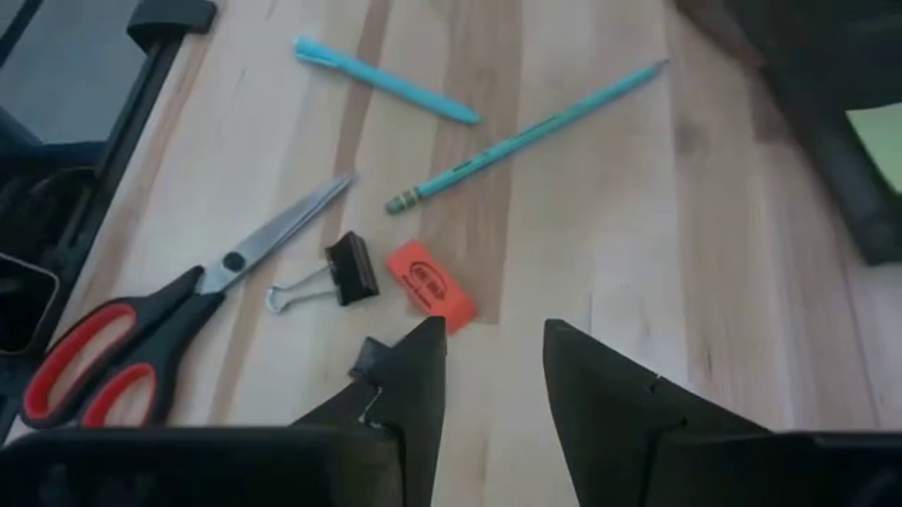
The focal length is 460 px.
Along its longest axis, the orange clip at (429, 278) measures 5.1 cm.
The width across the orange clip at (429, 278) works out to 2.1 cm.
